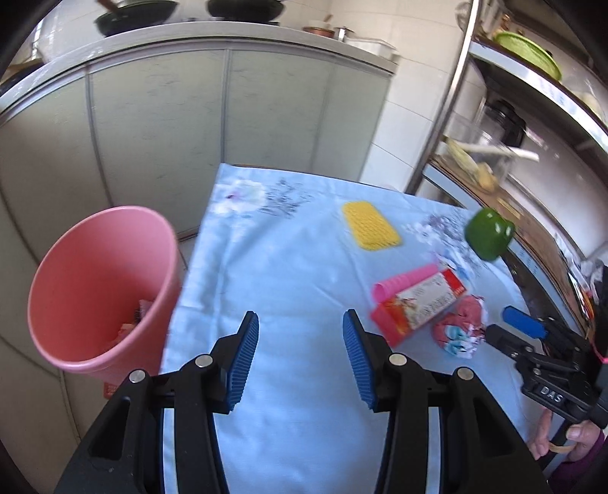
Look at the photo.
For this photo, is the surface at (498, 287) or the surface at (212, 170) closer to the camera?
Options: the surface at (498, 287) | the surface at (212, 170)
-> the surface at (498, 287)
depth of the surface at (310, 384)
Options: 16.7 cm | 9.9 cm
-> 16.7 cm
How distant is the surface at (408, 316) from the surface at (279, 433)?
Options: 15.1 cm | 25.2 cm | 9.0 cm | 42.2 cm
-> 15.1 cm
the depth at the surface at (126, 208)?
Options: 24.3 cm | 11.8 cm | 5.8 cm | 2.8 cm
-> 24.3 cm
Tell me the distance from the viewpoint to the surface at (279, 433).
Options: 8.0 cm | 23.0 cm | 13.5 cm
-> 13.5 cm
